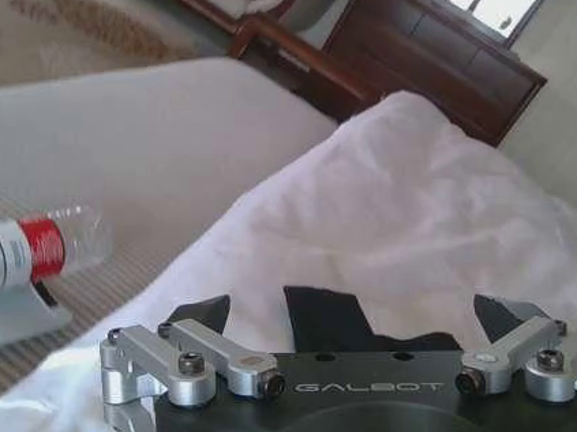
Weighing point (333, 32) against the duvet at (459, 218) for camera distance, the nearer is the duvet at (459, 218).
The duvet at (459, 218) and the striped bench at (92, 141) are 0.58 meters apart.
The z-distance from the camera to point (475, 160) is 1.25 meters.
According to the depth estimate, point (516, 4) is 3.05 meters from the camera.
